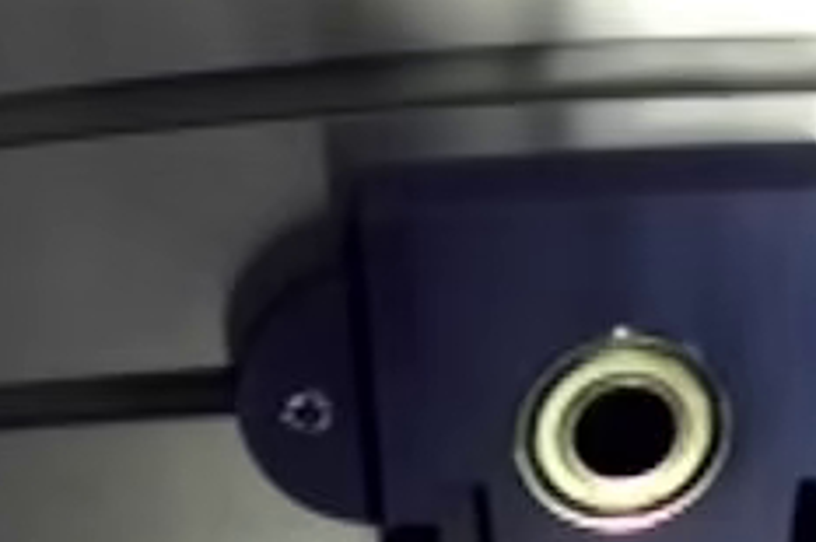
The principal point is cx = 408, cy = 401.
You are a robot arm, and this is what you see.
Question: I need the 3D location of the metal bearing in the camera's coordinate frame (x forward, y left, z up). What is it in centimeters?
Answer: 20.1, -3.2, -0.2

